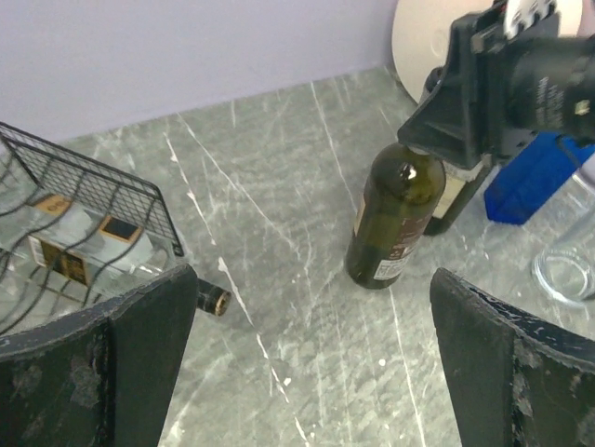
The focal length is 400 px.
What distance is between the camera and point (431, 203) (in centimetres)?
37.0

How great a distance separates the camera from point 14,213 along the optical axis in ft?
1.453

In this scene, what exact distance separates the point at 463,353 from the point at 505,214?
536 millimetres

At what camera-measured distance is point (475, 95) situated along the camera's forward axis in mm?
245

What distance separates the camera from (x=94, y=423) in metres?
0.083

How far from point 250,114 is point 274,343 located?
383 mm

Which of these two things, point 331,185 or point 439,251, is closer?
point 439,251

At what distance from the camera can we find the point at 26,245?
0.444m

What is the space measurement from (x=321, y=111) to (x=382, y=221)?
0.358 meters

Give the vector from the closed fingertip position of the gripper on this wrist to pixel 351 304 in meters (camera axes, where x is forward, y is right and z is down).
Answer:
(0.351, 0.063, 0.084)

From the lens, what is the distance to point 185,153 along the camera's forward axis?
61.5 cm

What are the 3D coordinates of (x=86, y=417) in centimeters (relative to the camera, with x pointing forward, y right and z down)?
(8.1, -4.1, 3.8)

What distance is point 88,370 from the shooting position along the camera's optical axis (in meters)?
0.080

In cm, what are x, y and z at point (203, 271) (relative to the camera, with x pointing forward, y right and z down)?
(51.1, -11.7, 6.0)

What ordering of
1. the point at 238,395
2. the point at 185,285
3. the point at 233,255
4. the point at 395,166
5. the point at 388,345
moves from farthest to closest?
the point at 233,255 > the point at 388,345 > the point at 238,395 > the point at 395,166 > the point at 185,285

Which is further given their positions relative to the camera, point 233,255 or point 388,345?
point 233,255

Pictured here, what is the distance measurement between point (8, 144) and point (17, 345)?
47.7 centimetres

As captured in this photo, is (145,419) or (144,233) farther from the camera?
(144,233)

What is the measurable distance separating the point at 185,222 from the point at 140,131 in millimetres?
184

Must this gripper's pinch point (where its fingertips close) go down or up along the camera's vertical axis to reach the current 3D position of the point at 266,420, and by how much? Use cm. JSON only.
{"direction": "down", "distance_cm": 18.8}

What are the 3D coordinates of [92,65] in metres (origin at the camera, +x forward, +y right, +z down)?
(0.551, -0.270, -0.209)

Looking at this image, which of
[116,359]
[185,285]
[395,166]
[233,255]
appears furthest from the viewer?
[233,255]

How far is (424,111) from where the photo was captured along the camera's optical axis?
296mm

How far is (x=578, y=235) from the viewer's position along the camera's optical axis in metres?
0.473

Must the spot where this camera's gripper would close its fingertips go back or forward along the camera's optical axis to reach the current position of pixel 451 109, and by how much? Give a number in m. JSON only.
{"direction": "forward", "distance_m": 0.126}

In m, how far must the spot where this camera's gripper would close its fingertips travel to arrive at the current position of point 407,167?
0.239

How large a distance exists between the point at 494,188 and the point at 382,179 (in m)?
0.303
